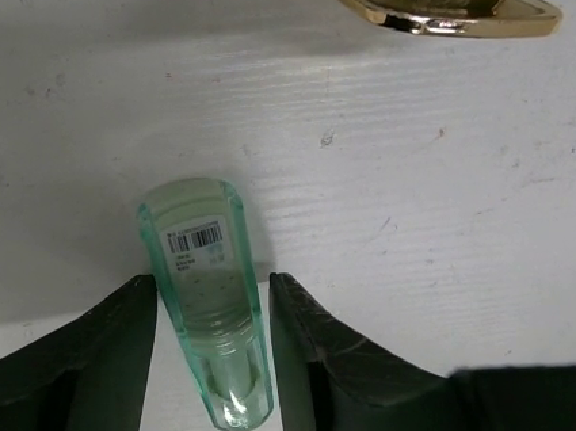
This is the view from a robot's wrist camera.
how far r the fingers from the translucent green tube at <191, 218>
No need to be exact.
1 inch

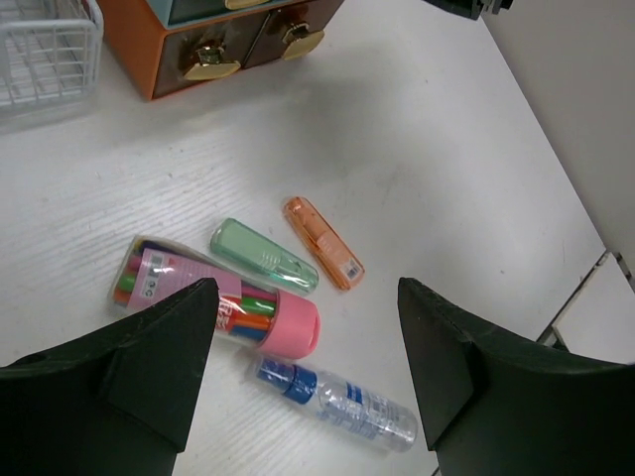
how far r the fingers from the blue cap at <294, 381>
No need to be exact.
5 inches

